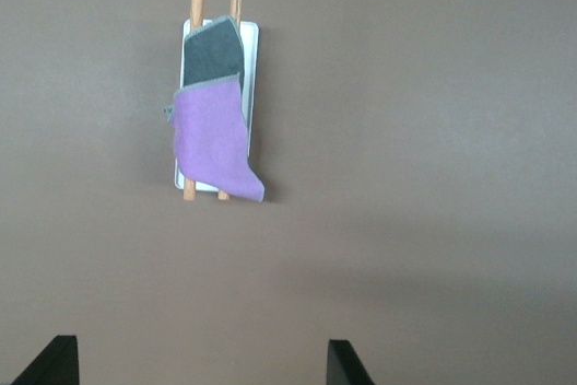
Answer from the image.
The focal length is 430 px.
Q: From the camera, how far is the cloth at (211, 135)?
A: 0.497 meters.
